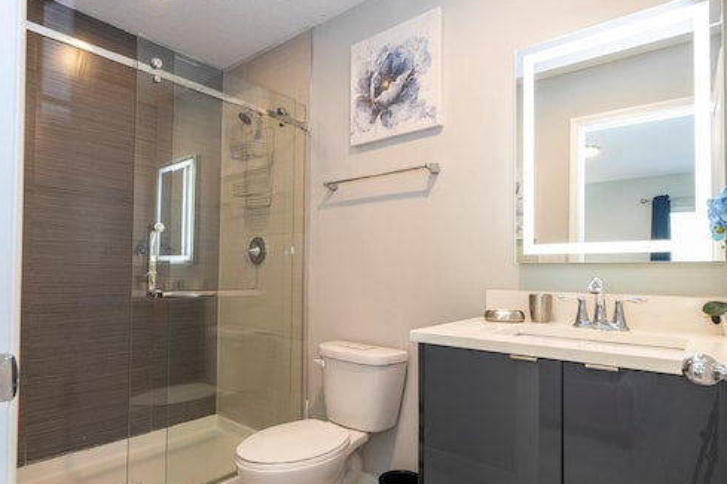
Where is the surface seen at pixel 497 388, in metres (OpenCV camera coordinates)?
(0.37, 0.41, 1.17)

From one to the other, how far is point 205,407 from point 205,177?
1.17m

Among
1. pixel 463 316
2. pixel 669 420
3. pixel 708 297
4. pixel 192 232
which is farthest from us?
pixel 192 232

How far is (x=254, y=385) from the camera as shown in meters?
2.22

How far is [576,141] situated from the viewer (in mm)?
1562

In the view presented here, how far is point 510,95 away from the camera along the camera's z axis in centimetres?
168

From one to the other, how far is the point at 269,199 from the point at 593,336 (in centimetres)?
165

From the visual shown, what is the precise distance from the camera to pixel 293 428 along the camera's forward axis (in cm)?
172

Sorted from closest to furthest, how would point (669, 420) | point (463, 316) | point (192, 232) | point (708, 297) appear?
1. point (669, 420)
2. point (708, 297)
3. point (463, 316)
4. point (192, 232)

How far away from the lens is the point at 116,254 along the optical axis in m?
2.30

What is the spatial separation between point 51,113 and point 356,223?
160cm

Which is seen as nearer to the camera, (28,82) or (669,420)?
(669,420)

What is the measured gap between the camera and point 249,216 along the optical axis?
225 centimetres

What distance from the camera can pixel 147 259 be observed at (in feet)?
6.72

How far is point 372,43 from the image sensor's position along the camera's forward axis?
6.93 ft

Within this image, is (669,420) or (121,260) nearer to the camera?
(669,420)

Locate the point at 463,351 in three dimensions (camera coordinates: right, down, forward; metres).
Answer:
(0.29, 0.33, 1.25)

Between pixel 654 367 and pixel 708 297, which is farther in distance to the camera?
pixel 708 297

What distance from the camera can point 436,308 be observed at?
1.82 metres

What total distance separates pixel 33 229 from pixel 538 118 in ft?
7.59

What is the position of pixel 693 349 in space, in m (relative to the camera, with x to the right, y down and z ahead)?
(0.81, 0.26, 1.03)

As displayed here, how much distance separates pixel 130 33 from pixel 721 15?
104 inches

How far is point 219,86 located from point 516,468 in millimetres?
2111
